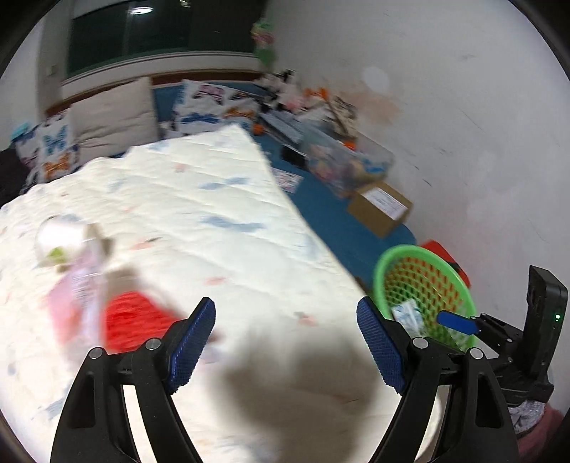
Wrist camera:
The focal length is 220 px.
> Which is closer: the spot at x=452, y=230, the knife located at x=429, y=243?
knife not found
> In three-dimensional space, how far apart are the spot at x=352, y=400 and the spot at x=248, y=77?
2063 millimetres
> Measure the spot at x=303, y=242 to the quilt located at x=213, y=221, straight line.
130 millimetres
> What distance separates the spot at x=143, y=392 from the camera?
44 millimetres
